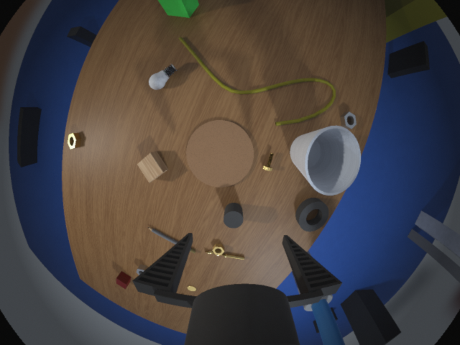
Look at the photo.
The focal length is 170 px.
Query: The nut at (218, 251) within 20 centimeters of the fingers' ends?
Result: yes
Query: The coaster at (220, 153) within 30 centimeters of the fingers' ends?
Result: yes
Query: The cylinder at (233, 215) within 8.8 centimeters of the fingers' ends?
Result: yes
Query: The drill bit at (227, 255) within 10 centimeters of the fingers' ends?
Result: no
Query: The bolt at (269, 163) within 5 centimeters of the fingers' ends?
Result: no
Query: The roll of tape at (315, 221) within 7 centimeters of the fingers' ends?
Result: no
